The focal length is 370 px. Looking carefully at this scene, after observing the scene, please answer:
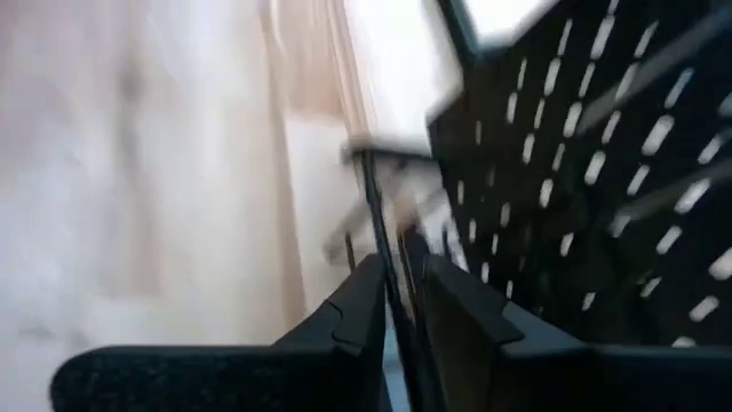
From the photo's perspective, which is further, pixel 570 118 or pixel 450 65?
pixel 450 65

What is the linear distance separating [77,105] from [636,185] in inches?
9.49

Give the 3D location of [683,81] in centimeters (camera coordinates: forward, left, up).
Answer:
(12.4, -10.6, 4.3)

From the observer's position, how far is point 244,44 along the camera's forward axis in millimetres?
233

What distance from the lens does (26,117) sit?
6.19 inches

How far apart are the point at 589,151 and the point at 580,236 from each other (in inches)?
1.41

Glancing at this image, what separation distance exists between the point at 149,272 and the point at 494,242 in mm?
166

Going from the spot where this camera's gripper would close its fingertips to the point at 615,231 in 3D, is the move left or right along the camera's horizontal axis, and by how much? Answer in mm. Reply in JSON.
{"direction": "right", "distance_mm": 86}

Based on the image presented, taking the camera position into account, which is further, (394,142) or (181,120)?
(394,142)

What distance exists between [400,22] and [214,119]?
209 mm

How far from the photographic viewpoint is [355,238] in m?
0.214

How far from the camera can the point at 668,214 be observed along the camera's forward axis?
12.9cm

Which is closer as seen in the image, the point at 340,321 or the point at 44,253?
the point at 340,321

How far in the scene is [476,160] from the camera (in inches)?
8.40

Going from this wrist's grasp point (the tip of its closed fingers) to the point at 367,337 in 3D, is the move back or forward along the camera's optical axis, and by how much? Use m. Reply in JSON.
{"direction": "back", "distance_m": 0.048}

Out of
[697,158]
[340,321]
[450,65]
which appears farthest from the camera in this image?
[450,65]

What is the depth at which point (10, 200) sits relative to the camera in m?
0.143

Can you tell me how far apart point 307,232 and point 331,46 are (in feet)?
0.494

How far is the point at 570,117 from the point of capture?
0.161 metres

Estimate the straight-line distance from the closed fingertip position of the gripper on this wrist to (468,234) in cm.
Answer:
11.6

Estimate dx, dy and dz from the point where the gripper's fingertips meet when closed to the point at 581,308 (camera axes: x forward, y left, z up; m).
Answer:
(0.044, -0.078, -0.024)

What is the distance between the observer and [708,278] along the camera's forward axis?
12.0cm

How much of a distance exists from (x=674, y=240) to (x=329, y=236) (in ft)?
0.495

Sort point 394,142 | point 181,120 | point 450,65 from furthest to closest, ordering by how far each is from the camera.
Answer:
point 450,65
point 394,142
point 181,120

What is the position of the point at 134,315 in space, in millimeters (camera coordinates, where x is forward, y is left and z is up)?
(147, 95, -43)

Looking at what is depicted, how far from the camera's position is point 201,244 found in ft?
0.562

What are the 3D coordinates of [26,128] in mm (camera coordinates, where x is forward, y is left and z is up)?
(155, 146, 34)
